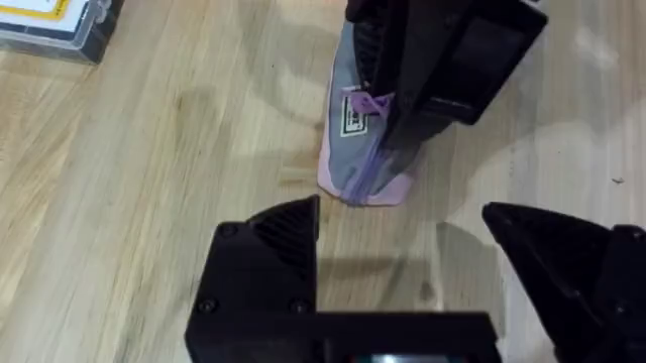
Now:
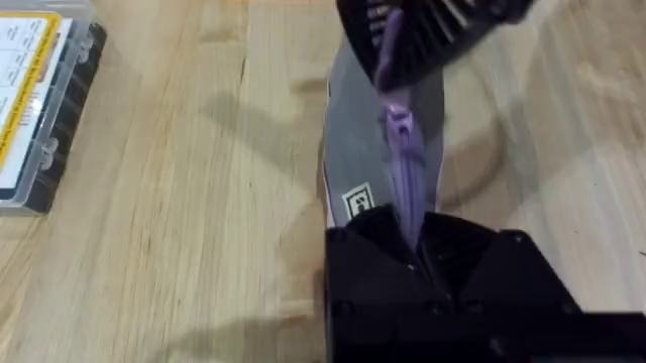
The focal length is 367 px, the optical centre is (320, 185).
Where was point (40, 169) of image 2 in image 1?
[95, 22]
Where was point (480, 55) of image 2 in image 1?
out of view
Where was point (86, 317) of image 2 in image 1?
[124, 150]
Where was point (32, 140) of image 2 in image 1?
out of view
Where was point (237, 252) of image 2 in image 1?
[253, 120]
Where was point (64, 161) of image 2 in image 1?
[115, 21]
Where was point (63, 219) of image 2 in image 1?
[111, 70]
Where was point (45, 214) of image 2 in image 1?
[97, 64]
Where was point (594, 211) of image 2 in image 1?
[580, 136]
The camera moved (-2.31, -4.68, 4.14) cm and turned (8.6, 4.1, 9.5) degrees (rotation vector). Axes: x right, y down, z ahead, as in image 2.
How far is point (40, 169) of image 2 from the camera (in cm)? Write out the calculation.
In image 1: (95, 22)
Lens distortion: small
Corrected for the turn = (95, 22) rotated by (-8.6, -4.1, -9.5) degrees = (49, 118)
Shift in y = 118 − 169 = -51 px
Pixels from centre = 118 − 185 = -67 px
Depth = (focal length × move down − pixels from centre × move ahead) / shift = (367 × (-4.68) − (-67) × 4.14) / (-51) = (-1717.56 − (-277.38)) / (-51) = -1440.18 / (-51) = 28.2 cm
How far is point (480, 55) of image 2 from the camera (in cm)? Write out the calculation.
In image 1: out of view, so can't triangulate
Depth by eye ≈ 34.4 cm
